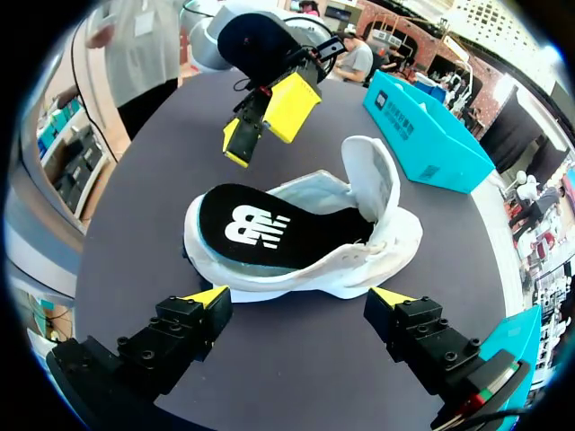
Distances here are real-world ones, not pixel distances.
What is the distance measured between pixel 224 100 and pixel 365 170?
0.468m

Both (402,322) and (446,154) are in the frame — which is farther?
(446,154)

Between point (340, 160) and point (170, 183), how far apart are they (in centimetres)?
30.8

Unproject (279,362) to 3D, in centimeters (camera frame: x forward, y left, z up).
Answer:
(16.7, 2.3, -15.8)

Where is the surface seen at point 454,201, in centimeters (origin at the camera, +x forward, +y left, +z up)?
(37.4, -40.4, 5.1)

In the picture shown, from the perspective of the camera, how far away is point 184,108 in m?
0.369

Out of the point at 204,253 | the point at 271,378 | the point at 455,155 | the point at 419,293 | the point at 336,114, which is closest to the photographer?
the point at 204,253

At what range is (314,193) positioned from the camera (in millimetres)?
170

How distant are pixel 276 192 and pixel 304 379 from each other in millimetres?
208

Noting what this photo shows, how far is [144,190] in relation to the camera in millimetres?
236

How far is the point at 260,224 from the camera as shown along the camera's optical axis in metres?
0.137

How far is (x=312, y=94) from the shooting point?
0.114 m

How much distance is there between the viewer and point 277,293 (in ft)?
0.630

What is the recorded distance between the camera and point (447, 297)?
0.783 ft

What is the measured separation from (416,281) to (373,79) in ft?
1.904

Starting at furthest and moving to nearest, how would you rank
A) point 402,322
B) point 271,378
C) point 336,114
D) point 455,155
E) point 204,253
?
point 336,114, point 455,155, point 271,378, point 204,253, point 402,322

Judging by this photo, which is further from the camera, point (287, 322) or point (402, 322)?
point (287, 322)

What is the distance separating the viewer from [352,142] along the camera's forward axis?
130 mm

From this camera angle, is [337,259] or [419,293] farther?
[419,293]

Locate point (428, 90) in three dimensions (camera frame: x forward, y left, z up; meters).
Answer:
(2.044, -2.144, 2.192)

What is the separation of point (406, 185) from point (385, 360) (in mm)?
331

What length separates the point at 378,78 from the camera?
41.5 centimetres
